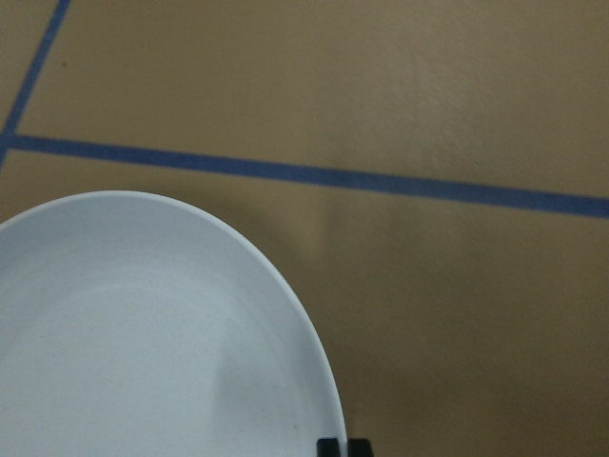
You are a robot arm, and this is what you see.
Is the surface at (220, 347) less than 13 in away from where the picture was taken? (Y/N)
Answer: Y
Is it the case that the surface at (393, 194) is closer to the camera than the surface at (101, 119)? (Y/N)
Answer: Y
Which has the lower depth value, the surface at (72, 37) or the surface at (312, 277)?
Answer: The surface at (312, 277)
